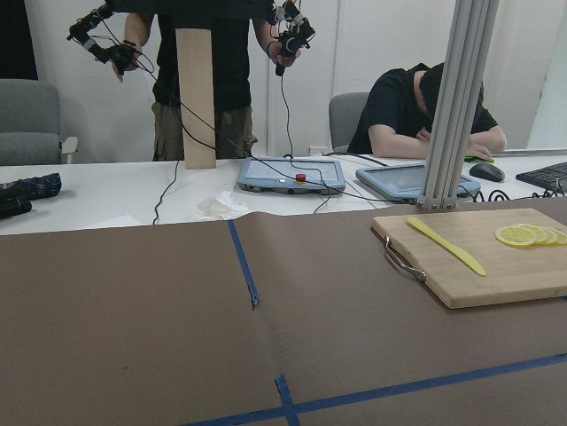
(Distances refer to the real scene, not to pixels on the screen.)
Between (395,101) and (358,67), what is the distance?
1218 millimetres

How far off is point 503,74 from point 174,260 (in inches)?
101.30

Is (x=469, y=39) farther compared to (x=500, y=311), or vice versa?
(x=469, y=39)

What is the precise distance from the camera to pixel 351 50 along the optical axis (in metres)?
2.565

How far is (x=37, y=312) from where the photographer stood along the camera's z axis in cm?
46.9

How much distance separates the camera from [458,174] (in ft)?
2.498

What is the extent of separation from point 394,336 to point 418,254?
171 mm

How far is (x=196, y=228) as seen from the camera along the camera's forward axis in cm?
68.1

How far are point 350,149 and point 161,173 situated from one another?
85.2 cm

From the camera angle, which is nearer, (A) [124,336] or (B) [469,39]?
(A) [124,336]

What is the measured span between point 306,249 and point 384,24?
237.0 centimetres

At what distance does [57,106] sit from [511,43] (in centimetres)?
253.4

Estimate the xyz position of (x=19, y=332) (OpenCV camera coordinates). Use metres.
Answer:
(-0.284, 0.125, 0.439)

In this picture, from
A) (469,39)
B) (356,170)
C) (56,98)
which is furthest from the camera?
(56,98)

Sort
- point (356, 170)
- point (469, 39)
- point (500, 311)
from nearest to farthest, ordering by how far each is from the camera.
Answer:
1. point (500, 311)
2. point (469, 39)
3. point (356, 170)

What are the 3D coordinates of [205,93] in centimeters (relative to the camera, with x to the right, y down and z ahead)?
(-22.7, -35.4, 119.8)

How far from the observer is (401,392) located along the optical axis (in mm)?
387

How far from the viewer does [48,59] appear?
2.213 metres

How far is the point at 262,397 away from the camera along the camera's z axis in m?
0.377

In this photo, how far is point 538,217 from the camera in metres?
0.732

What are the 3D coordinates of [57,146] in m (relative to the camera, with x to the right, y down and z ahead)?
(-1.104, -0.333, 2.001)

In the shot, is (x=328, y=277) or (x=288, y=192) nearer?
(x=328, y=277)

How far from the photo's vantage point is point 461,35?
2.099ft
